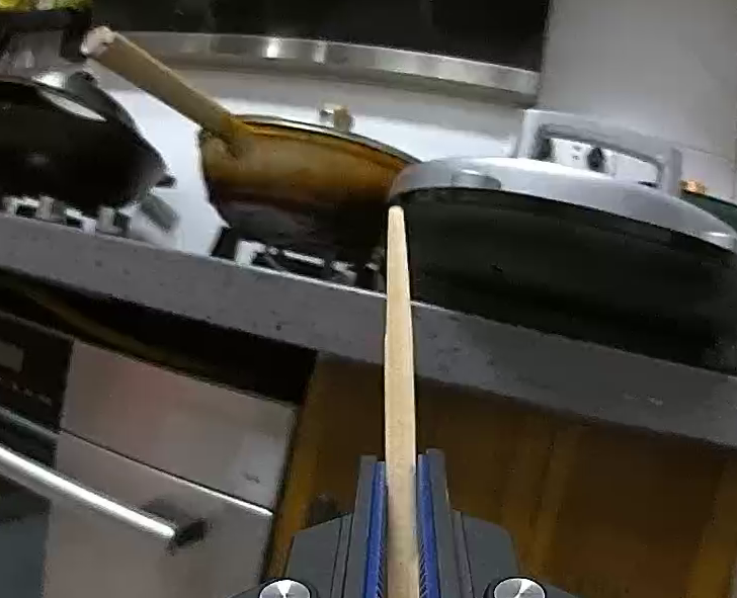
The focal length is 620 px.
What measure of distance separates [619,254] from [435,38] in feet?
2.348

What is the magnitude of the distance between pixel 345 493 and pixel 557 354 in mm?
166

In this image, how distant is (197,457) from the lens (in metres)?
0.426

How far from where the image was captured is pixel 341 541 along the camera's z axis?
0.299ft

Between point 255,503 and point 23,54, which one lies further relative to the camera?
point 23,54

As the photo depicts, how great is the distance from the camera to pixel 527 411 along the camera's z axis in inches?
15.00

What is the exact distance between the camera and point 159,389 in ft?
1.448

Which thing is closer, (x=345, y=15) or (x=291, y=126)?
(x=291, y=126)

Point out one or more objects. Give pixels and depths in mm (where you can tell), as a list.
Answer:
- steel oven (30,452)
- grey stone countertop (606,378): 347 mm
- lidded griddle pan (587,260): 336 mm
- upright wooden chopstick (401,351): 145 mm

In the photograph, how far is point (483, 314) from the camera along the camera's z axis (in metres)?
0.382

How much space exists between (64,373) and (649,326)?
43.4 centimetres

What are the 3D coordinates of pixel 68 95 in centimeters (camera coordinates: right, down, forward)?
(-43.1, -29.2, 78.5)

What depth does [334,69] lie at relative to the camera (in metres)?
1.017

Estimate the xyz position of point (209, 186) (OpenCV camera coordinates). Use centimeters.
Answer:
(-18.8, -13.3, 71.1)

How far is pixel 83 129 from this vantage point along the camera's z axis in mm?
802

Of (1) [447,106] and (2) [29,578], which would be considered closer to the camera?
(2) [29,578]

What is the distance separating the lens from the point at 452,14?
2.966 ft

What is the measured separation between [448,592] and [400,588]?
0.027 meters
